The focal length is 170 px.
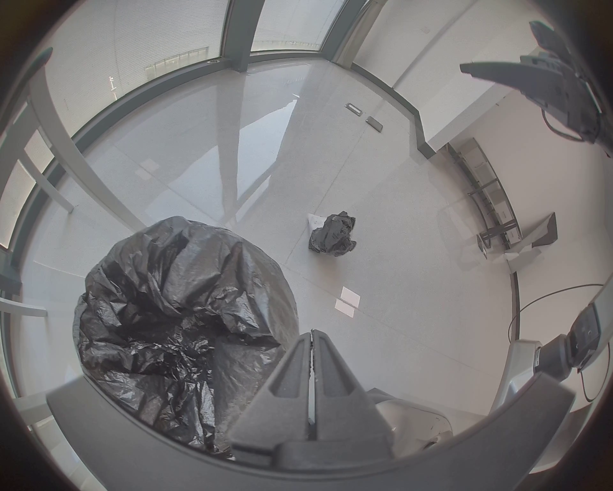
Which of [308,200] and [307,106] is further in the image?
[307,106]

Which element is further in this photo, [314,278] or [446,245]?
[446,245]

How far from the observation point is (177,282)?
0.345 feet

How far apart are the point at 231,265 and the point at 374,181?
70.6 cm

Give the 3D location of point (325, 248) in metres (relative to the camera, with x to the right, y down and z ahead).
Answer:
(0.040, 0.006, 0.372)

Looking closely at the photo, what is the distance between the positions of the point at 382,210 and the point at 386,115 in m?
1.126

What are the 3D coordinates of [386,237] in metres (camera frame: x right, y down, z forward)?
(0.297, -0.033, 0.584)

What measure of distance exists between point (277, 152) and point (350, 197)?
30.0 cm

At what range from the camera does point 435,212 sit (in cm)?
83.1

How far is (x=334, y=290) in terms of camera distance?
0.445m

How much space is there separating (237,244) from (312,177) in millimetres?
472

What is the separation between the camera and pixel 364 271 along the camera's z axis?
50.2 cm

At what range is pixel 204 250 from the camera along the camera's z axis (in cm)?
11.7

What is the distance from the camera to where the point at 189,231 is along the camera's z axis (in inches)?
5.27

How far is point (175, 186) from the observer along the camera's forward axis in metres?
0.362

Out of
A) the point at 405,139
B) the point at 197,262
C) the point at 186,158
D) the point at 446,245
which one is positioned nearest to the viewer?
the point at 197,262

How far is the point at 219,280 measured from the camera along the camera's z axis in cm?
11.8

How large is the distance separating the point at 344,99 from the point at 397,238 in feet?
3.347

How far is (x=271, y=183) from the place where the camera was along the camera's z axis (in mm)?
472

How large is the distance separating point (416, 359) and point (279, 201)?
0.755m

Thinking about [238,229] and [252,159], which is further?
[252,159]

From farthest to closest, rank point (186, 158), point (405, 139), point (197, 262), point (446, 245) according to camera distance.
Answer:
point (405, 139) > point (446, 245) > point (186, 158) > point (197, 262)

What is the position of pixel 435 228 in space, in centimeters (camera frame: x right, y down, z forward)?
(70.4, -10.1, 76.9)
